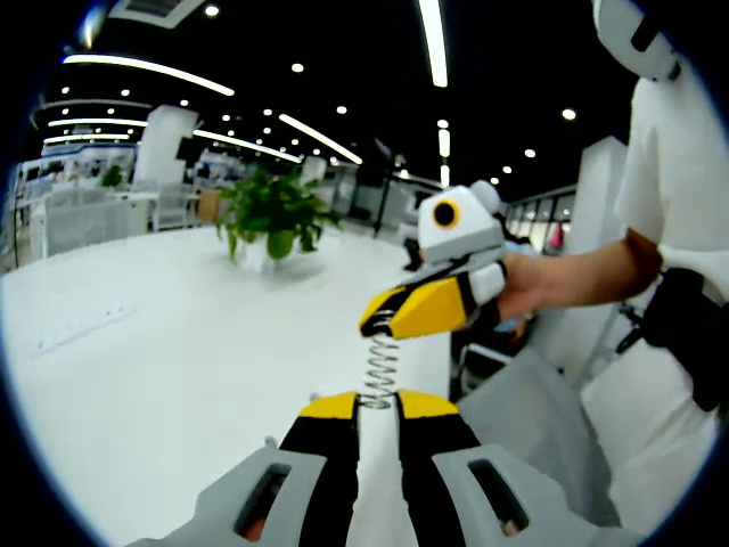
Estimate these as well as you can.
Point <300, 148> is it farther from camera than point <294, 341>? Format: JSON
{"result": true}
So how far away from us is point <291, 339> in this picture? Report lengths in centimetres. Format: JSON
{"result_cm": 41.2}
How big is the depth gap between point <252, 139> and point <206, 308>? Report lengths in centimetres. Format: JSON
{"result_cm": 461.6}
From the camera, how far is point <497, 303>? Report lengths in centimetres. Format: JSON
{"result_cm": 22.0}
Give me the depth of point <516, 437>. Report lengths in centimetres. Format: JSON
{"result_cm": 20.0}
Roughly how far is point <291, 339> from point <516, 437> in the actual scene? Report lengths in centimetres. Format: JSON
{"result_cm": 38.8}
How much is the distance from point <294, 341> to point <206, 308>? Report lengths in centimetres. Format: JSON
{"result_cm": 20.6}
